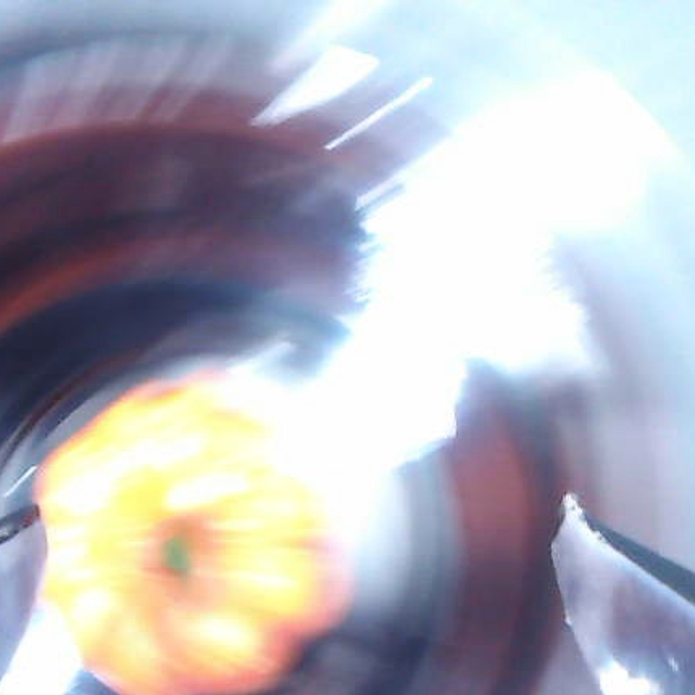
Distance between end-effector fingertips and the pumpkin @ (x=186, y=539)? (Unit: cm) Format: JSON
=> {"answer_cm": 4.6}
